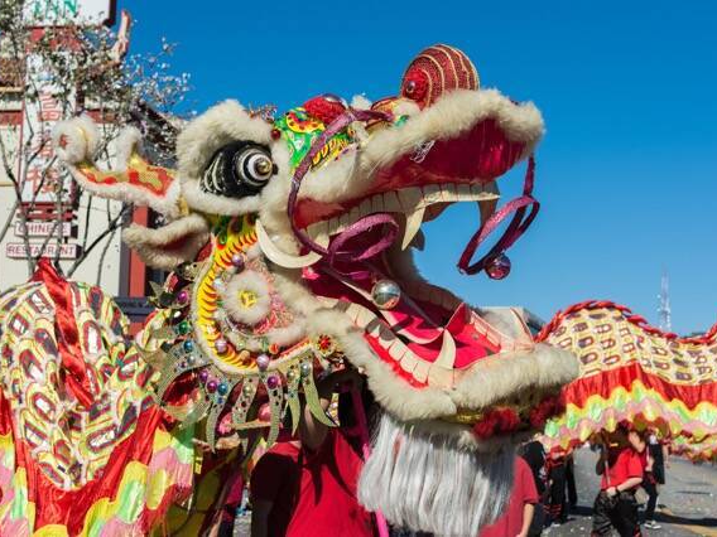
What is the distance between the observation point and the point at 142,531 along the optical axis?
236 cm

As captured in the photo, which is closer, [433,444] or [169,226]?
[433,444]

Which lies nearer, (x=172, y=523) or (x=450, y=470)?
(x=450, y=470)

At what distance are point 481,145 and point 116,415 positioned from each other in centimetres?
133

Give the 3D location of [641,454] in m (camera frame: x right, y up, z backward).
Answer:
(2.08, -1.37, -6.78)

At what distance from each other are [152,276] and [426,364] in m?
16.1

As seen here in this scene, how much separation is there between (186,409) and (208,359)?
15cm

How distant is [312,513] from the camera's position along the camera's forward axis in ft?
8.56

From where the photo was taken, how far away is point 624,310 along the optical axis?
6.49 meters

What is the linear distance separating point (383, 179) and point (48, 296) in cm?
140

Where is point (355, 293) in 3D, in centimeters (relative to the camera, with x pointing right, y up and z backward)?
(-1, -6, -232)

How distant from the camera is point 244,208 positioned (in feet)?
7.68

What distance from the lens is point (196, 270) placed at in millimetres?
2433

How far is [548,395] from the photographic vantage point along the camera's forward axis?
6.83 feet

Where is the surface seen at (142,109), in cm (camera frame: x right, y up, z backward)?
(-325, 240, -1376)

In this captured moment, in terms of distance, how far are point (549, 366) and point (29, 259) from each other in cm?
1154

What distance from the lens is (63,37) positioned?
13.0 metres

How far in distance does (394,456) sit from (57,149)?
4.35 ft

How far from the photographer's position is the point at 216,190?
7.84ft

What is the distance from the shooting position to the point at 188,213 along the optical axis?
249cm

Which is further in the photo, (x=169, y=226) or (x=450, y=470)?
(x=169, y=226)
